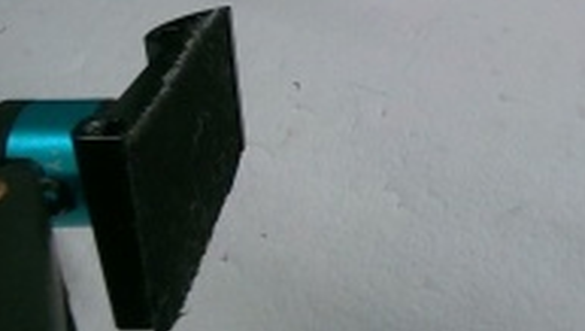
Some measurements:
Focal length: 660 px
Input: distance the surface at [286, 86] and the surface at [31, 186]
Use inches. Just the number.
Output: 5.8
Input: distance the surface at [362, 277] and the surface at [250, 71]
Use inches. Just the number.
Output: 3.4
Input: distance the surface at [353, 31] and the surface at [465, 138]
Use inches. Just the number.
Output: 2.4
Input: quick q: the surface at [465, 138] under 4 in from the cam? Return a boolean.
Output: false
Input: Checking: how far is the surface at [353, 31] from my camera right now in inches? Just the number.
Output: 9.0
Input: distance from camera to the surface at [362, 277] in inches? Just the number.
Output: 6.7
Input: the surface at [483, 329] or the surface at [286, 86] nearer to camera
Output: surface at [483, 329]
